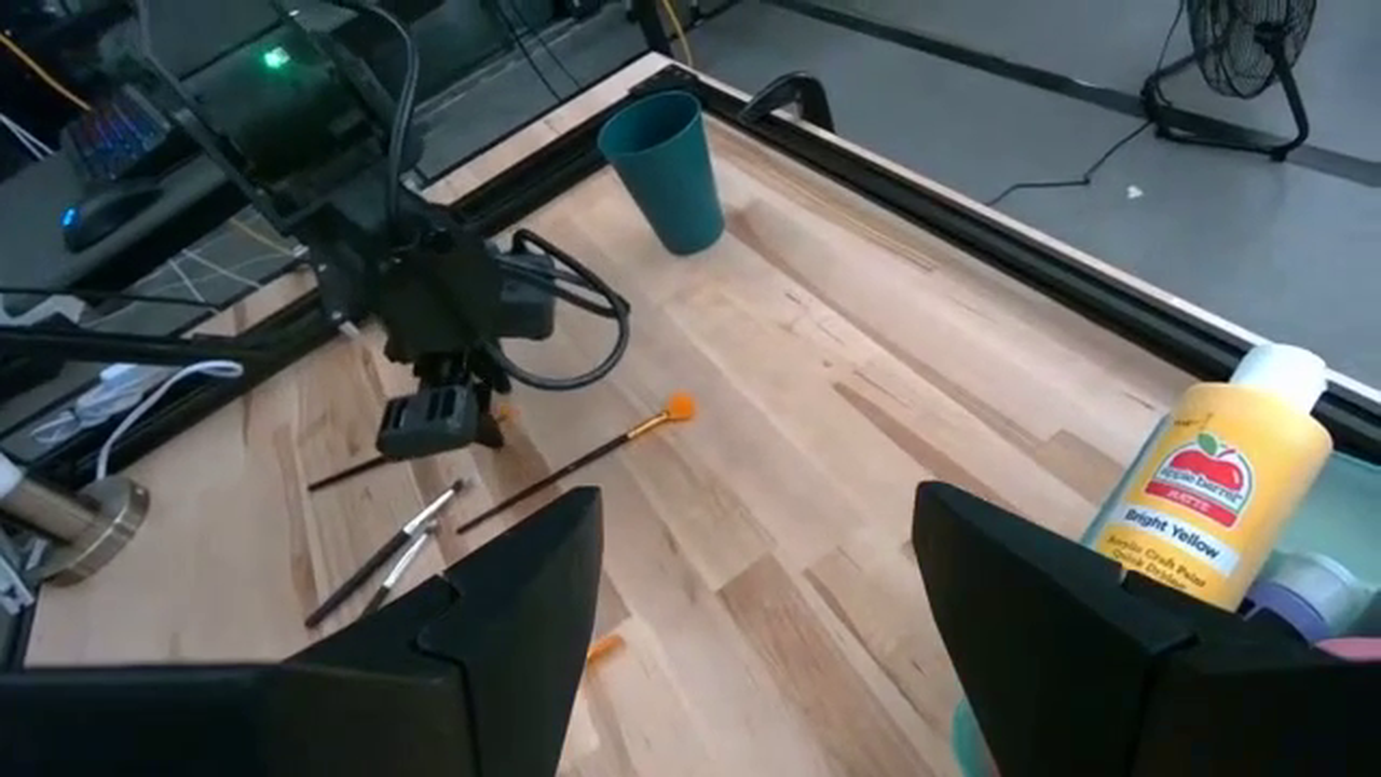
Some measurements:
What is the true length of the cup seen at column 659, row 152, not its size in pixels? In centimetres, please. Roughly is fine. 12 centimeters
Would you mind estimating how wide the cup seen at column 659, row 152 is? In centimetres, please. Roughly is fine. 7 centimeters
Say how far the yellow bottle seen at column 1211, row 493 is from the orange-tipped brush seen at column 678, row 411. In centimetres, please. Roughly is fine. 30 centimeters
